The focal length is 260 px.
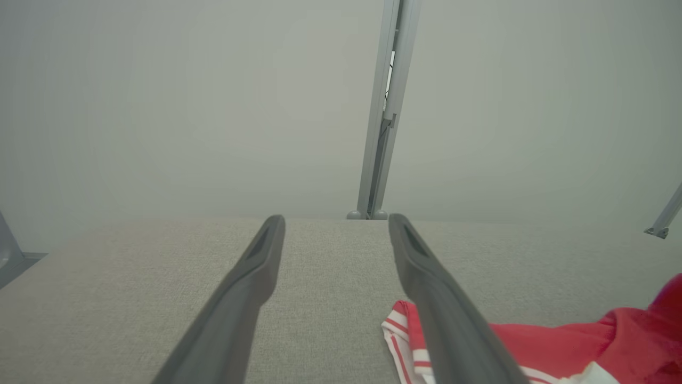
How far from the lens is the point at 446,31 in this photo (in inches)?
22.49

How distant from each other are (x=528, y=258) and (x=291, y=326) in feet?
1.094

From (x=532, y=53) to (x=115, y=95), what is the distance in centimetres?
97.2

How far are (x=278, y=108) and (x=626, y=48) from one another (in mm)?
876

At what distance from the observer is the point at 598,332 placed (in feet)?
0.705

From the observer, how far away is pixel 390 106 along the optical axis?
2.084 ft

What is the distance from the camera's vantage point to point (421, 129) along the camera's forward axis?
0.661m

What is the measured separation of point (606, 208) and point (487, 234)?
0.718m

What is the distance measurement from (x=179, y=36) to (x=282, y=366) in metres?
0.652

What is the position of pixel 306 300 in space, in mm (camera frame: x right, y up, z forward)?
(-35, -95, 257)

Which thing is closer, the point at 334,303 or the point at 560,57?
the point at 334,303

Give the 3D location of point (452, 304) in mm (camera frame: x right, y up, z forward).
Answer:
(29, -26, 68)

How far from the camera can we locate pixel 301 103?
1.988 feet

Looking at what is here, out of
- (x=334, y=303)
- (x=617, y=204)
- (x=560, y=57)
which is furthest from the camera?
(x=617, y=204)

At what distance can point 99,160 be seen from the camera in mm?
622

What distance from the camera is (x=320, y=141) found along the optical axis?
25.42 inches

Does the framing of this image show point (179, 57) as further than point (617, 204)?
No

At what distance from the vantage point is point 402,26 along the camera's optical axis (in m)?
0.567

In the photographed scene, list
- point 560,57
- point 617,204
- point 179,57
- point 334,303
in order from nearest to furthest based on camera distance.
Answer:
point 334,303
point 179,57
point 560,57
point 617,204

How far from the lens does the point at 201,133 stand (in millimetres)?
615

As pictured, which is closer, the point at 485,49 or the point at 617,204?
the point at 485,49

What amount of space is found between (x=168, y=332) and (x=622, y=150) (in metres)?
1.117

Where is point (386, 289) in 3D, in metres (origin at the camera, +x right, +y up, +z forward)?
(0.048, -0.091, 0.276)
